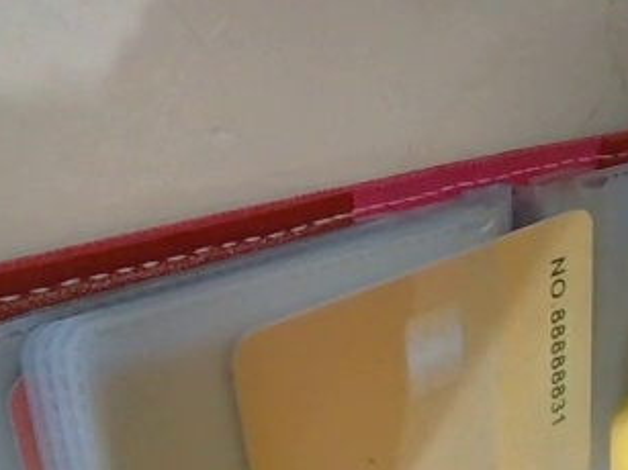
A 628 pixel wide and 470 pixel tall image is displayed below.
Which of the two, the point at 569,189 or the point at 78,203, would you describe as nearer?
the point at 78,203

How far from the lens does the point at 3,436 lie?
7.3cm

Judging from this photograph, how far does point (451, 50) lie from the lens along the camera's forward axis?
0.335ft

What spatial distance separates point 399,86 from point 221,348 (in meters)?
0.039

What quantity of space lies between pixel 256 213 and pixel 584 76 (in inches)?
2.17

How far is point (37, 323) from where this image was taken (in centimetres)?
7.4

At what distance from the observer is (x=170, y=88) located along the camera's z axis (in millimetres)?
83

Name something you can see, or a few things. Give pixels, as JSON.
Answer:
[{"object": "clear sleeves", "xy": [131, 448]}]

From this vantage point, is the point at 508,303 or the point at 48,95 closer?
the point at 48,95

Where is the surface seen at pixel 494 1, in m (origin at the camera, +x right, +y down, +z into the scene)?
(0.022, -0.029, 0.104)

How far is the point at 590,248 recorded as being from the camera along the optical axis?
11.2cm

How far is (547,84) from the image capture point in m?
0.112

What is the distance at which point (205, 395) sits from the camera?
0.264 feet

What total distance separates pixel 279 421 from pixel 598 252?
5.6cm

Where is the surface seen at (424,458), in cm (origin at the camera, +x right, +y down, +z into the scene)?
(1.4, 2.8, 10.0)

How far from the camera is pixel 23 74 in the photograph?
75mm

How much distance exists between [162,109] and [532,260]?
5.2 centimetres
